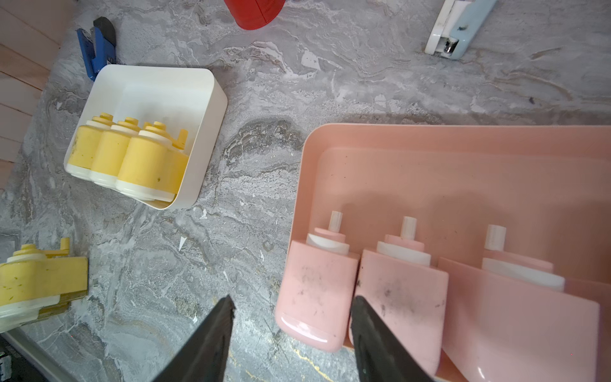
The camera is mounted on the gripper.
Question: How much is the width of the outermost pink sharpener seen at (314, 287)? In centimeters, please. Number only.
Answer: 5.2

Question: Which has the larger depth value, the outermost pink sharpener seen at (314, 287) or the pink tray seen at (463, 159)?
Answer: pink tray

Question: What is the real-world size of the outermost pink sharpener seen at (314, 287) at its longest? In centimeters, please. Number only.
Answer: 10.8

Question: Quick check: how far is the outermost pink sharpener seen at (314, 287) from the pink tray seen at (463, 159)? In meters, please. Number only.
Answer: 0.186

